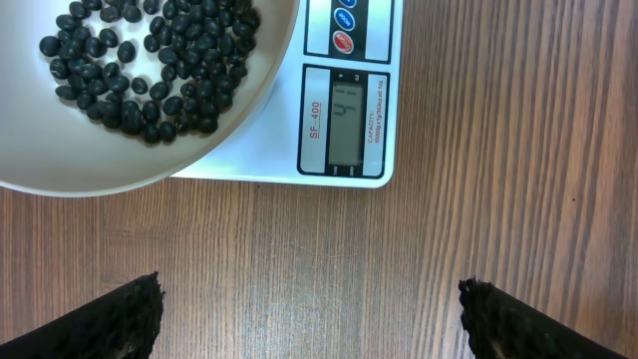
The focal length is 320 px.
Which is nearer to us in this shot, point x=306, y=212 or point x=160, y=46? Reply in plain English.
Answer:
Between point x=306, y=212 and point x=160, y=46, the one closer to the camera is point x=160, y=46.
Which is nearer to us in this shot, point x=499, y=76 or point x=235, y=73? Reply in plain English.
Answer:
Between point x=499, y=76 and point x=235, y=73, the one closer to the camera is point x=235, y=73.
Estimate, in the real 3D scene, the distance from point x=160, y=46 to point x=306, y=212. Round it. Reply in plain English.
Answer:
Point x=160, y=46 and point x=306, y=212 are 13 centimeters apart.
